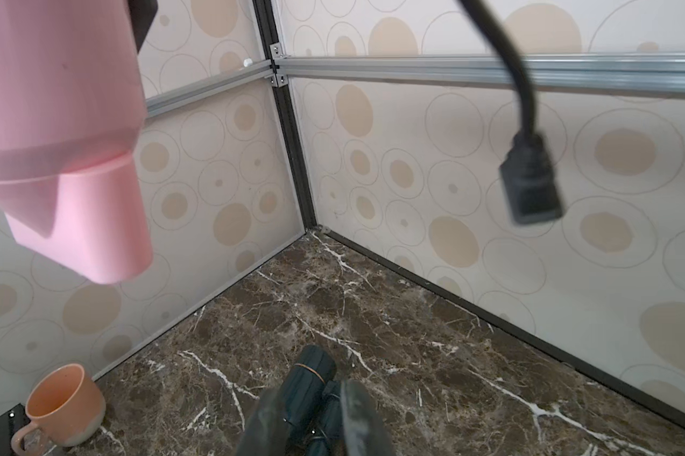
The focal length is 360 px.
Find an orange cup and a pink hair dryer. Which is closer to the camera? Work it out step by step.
Orange cup: at (68, 401), depth: about 56.6 cm
Pink hair dryer: at (3, 54), depth: about 8.7 cm
Compare the depths: 8.7 < 56.6
Closer: pink hair dryer
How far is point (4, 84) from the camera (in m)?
0.089
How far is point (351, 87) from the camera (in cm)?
73.0
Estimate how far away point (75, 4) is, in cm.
9.3
